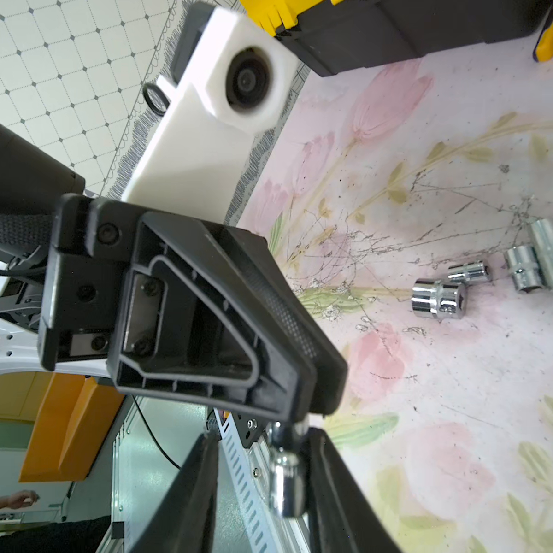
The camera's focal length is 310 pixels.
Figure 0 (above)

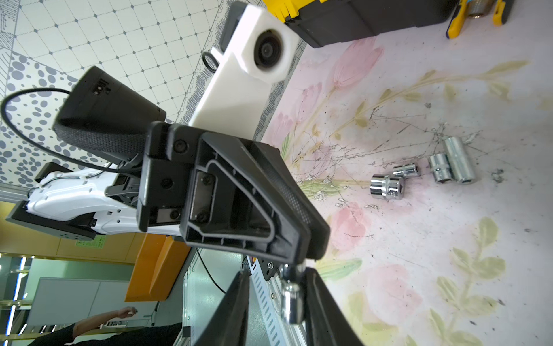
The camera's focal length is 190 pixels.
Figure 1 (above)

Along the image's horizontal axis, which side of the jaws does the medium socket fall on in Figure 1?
right

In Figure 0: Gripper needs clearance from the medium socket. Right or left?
left

